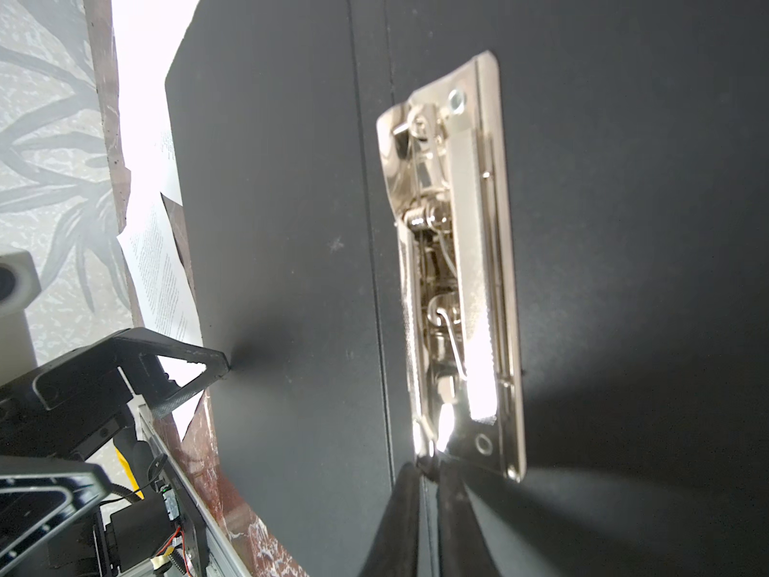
The bright metal clip located at (x=470, y=260) lies ahead of the gripper tips, along the gripper axis, by 1.1 cm.
The left/right gap between the gripper fingers and the bright metal clip located at (x=470, y=260) measures 1.2 cm right.
In the gripper's frame, the bright metal clip located at (x=470, y=260) sits relative to its pointing line, up or down, at 5.9 cm up.
